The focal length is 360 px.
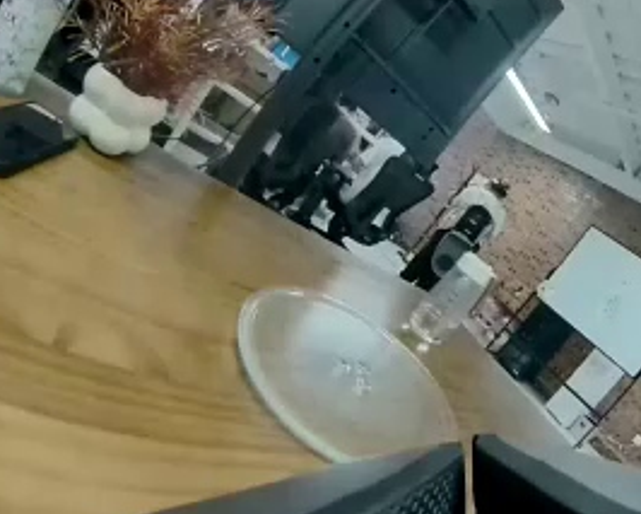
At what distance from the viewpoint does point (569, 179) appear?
3547mm

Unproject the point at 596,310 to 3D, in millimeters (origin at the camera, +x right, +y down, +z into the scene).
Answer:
(2315, 467, 2479)

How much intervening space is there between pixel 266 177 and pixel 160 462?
237.2 centimetres

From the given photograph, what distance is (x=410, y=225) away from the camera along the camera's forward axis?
452.5cm

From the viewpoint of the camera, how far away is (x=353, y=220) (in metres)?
2.731

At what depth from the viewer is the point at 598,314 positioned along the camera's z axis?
2.451 m

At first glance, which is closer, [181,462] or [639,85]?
[181,462]

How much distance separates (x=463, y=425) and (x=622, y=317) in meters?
3.005

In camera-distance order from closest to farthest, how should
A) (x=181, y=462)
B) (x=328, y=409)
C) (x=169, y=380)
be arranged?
(x=181, y=462)
(x=169, y=380)
(x=328, y=409)

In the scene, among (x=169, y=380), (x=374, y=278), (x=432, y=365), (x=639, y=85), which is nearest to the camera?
(x=169, y=380)

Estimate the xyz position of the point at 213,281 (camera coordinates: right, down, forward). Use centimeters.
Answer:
(-10.6, 2.3, 38.1)

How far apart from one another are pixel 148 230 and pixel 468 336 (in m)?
0.645

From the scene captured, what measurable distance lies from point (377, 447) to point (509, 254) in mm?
4079

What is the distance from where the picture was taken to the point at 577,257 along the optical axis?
9.019 feet

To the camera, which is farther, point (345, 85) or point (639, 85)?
point (639, 85)

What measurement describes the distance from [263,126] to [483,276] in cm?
51.9

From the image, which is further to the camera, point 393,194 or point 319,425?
point 393,194

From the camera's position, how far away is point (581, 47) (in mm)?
2334

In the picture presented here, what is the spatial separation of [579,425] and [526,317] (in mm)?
1229

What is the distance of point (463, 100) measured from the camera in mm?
924

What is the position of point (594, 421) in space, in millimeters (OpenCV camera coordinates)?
(2387, 1573, 2497)

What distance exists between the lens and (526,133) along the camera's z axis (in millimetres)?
4062

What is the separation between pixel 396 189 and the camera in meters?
2.594
